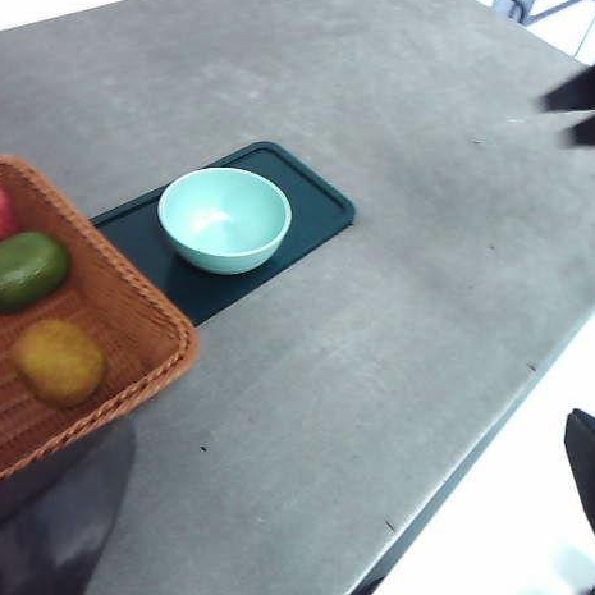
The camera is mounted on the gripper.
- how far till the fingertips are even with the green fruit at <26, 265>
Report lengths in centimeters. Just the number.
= 34.4
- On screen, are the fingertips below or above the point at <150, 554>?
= above
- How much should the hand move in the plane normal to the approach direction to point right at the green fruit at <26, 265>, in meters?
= left: 0.265, down: 0.077
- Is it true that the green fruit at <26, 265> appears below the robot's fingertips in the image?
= no
